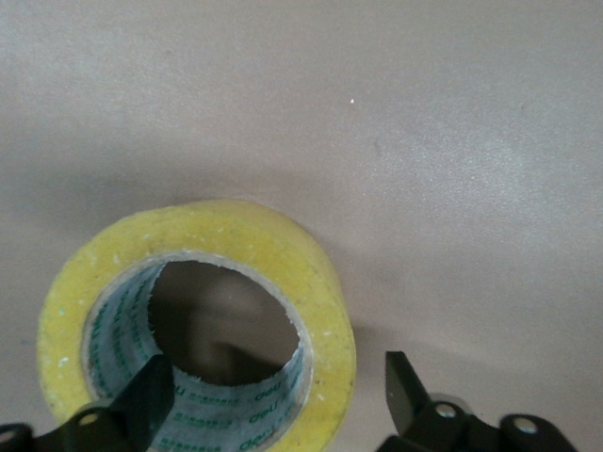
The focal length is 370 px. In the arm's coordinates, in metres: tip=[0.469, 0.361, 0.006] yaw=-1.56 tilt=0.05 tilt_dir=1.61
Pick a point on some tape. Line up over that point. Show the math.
Tape: at (95, 339)
Where the gripper would land: (281, 352)
Error right in the image ≈ -0.062 m
Error up in the image ≈ 0.025 m
Image right, in the arm's axes = (cos(yaw), sin(yaw)) = (cos(-1.56), sin(-1.56)) = (0.011, -1.000)
Image up, in the arm's axes = (-sin(yaw), cos(yaw)) = (1.000, 0.011)
Move = error right * image right + error up * image up = -0.062 * (0.011, -1.000) + 0.025 * (1.000, 0.011) = (0.024, 0.062) m
Goal = tip + move = (0.469, 0.361) + (0.024, 0.062) = (0.493, 0.423) m
Length of the move = sqrt(0.024^2 + 0.062^2) = 0.066 m
Already lined up (within 0.02 m)? 0.066 >= 0.02, so no
